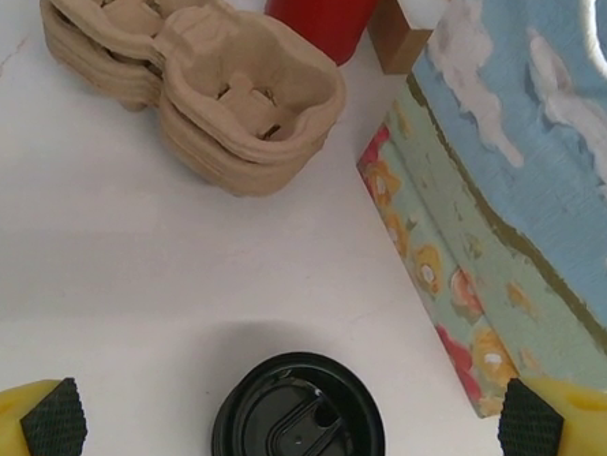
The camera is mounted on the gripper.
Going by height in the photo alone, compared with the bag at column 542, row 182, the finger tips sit lower.
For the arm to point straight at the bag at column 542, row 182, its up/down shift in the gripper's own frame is 2.9 cm down.
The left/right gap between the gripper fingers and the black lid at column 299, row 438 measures 0.8 cm to the right.
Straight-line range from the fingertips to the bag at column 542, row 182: 20.9 cm.
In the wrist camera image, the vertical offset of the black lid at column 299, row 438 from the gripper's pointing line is 17.1 cm down.
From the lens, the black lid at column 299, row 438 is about 29.4 cm away.
